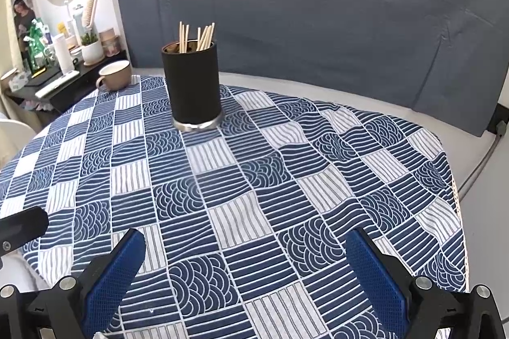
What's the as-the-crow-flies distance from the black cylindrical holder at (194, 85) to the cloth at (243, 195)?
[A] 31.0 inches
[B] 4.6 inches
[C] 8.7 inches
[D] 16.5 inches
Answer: C
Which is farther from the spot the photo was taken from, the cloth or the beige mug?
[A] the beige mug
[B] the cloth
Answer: A
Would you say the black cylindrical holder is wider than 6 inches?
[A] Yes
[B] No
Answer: B
